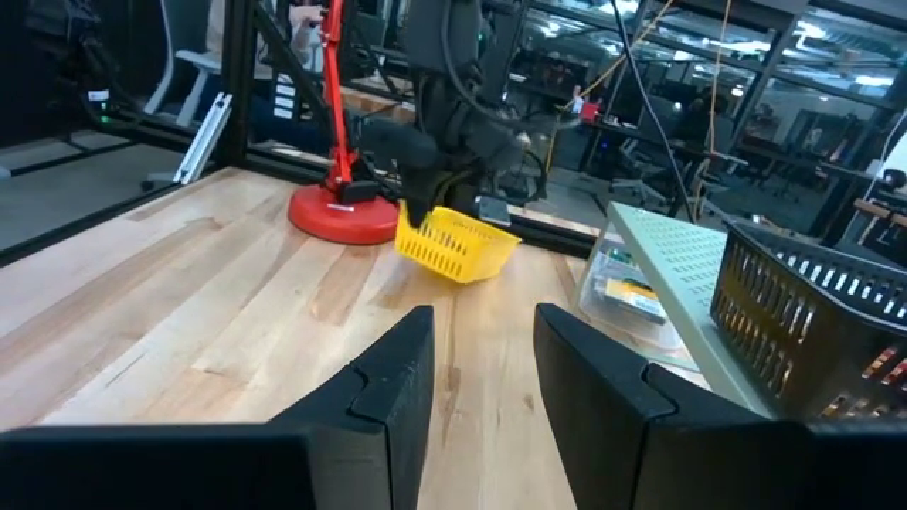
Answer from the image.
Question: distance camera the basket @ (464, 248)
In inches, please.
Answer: That's 18.6 inches.

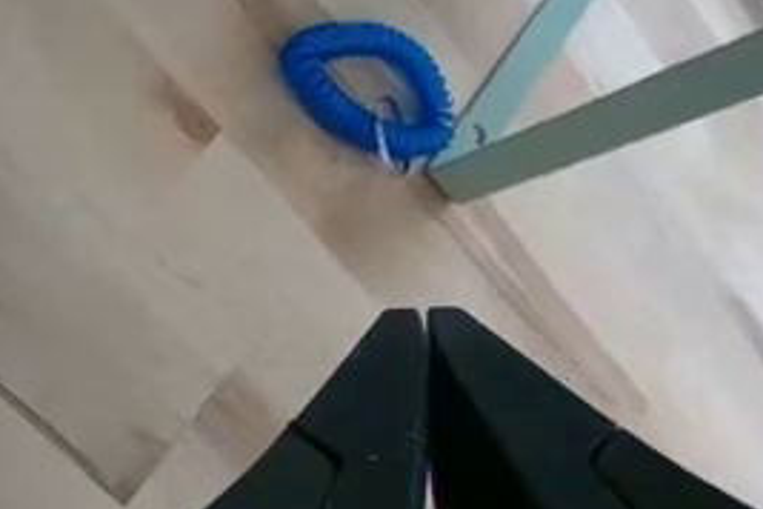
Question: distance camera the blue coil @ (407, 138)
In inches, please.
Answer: That's 11.0 inches.

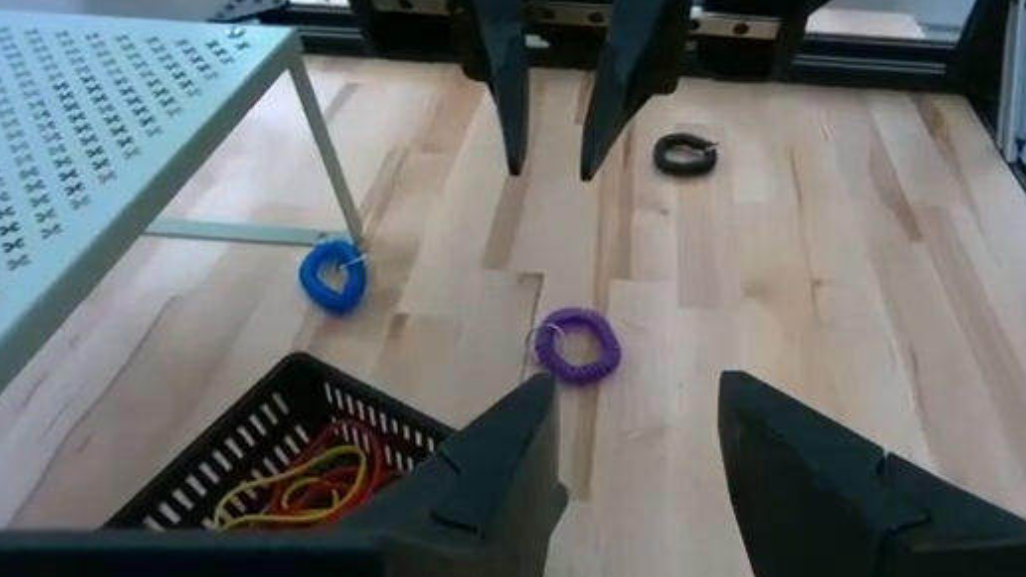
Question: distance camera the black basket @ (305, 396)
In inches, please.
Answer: That's 12.3 inches.

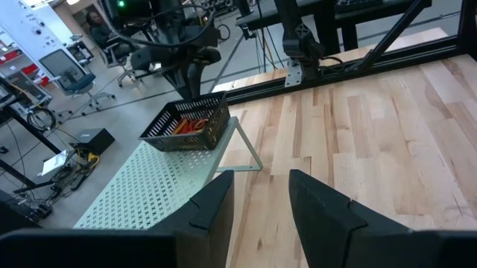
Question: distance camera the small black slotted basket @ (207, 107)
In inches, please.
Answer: That's 18.6 inches.

